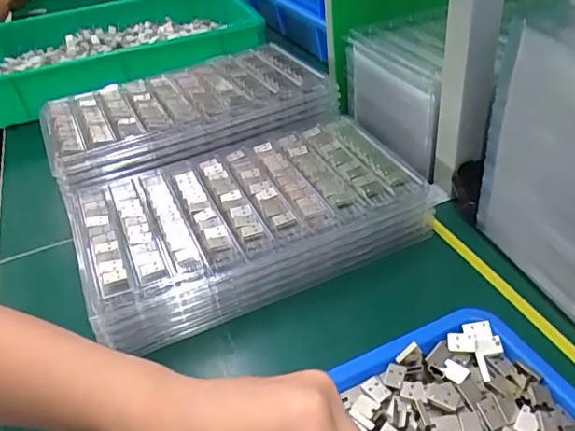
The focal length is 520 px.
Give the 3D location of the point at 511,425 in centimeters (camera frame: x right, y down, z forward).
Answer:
(13.4, 12.6, 31.2)

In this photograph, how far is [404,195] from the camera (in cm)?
44.9

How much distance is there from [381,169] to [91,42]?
0.675m

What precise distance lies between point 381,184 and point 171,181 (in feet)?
0.648

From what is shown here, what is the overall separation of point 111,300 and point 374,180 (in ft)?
0.792

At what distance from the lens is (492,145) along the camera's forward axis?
0.416 m

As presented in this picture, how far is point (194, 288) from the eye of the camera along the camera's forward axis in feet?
1.298

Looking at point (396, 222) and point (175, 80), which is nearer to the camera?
point (396, 222)

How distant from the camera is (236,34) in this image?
2.521 ft

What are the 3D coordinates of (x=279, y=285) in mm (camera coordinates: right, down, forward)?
(-6, 57, 424)

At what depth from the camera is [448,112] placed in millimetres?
474

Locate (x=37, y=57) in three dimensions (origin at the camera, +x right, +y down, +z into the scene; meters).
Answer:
(-0.422, -0.268, 0.884)

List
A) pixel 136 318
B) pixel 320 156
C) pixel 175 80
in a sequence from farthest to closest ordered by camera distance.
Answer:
1. pixel 175 80
2. pixel 320 156
3. pixel 136 318

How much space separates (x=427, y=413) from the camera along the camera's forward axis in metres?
0.324

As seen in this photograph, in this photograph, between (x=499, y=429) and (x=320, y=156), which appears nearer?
(x=499, y=429)

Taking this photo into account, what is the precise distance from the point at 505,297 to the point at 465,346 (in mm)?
105

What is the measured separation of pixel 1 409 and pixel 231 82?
394mm

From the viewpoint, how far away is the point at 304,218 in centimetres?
43.5

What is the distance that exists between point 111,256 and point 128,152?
119 millimetres

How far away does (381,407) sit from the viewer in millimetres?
325

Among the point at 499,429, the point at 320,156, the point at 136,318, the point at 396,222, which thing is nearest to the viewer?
the point at 499,429

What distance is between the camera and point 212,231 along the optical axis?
1.419 feet

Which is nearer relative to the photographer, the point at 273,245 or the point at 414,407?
the point at 414,407
